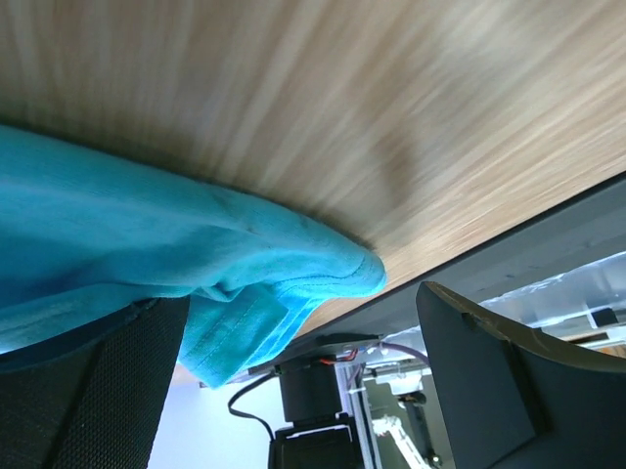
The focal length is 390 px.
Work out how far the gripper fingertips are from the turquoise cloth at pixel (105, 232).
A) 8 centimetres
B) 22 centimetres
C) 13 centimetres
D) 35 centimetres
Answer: A
